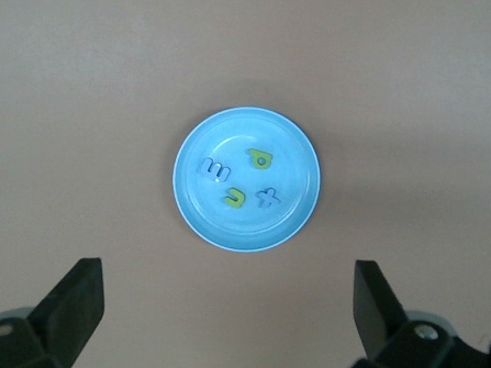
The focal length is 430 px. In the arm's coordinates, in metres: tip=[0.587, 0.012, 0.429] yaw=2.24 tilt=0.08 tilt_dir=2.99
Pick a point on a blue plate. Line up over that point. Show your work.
Blue plate: pixel (247, 167)
Where the gripper would land: (231, 157)
Offset right in the picture ≈ 0.022 m
Offset up in the picture ≈ -0.015 m
Picture right, in the arm's axes = (cos(yaw), sin(yaw)) = (cos(2.24), sin(2.24)) = (-0.620, 0.784)
Picture up, in the arm's axes = (-sin(yaw), cos(yaw)) = (-0.784, -0.620)
Move = offset right × picture right + offset up × picture up = 0.022 × (-0.620, 0.784) + (-0.015) × (-0.784, -0.620) = (-0.002, 0.027) m
New position = tip + move = (0.587, 0.012) + (-0.002, 0.027) = (0.585, 0.039) m
Length of the move = √((-0.002)² + 0.027²) = 0.027 m
Lined up before moving (within 0.02 m)? 0.027 ≥ 0.02, so no
